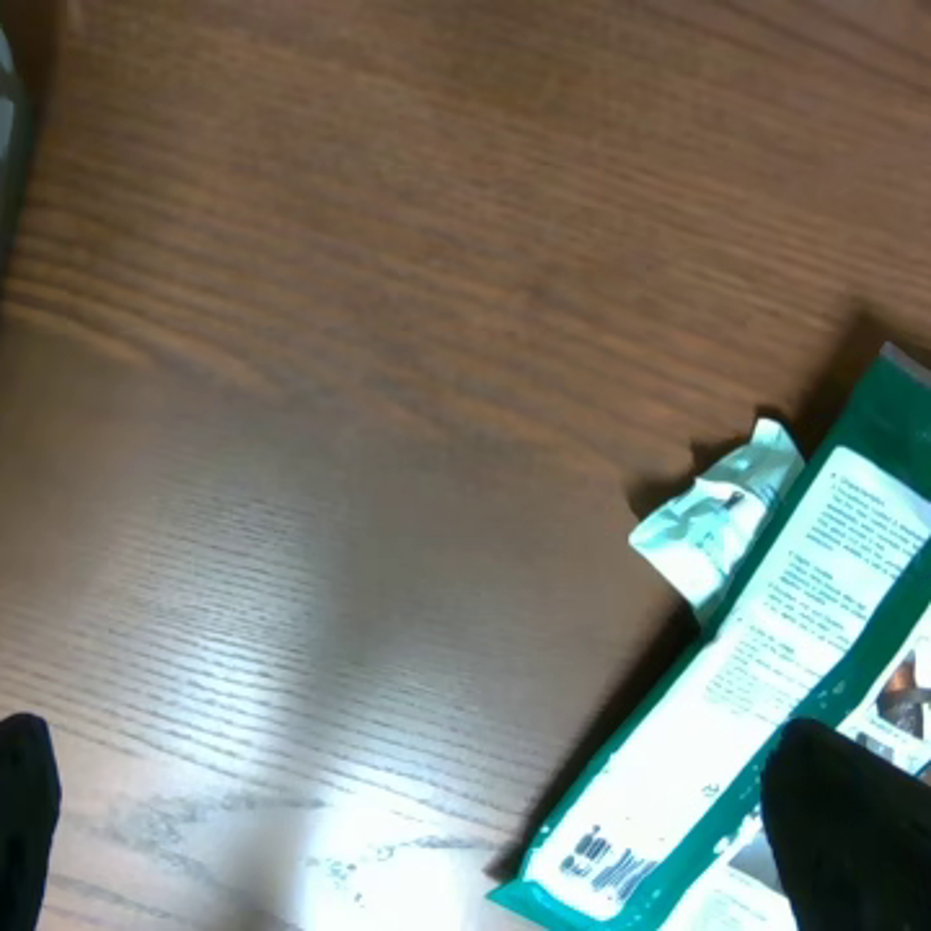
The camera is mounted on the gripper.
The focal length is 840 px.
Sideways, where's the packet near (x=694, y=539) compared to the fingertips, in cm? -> 12.5cm to the right.
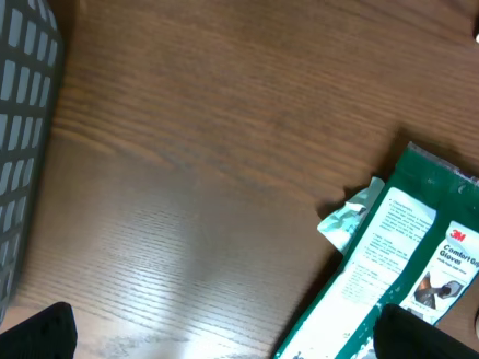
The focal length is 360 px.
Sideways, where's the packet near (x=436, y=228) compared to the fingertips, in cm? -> 20.7cm to the right.
